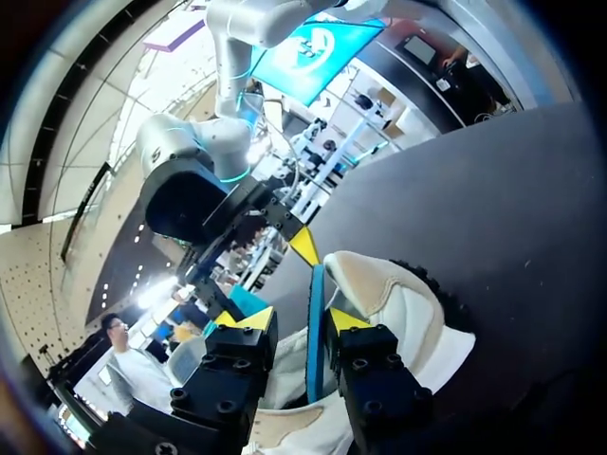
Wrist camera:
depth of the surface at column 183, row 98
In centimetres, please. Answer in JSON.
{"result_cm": 397.4}
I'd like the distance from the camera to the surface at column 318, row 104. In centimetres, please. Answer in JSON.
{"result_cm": 373.9}
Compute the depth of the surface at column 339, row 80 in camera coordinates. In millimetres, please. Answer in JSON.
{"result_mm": 2689}
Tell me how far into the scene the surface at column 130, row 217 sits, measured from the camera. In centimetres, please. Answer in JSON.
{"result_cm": 465.6}
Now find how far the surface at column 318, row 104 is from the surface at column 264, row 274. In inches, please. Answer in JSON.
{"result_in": 146.2}
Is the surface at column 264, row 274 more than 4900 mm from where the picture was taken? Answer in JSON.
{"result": false}
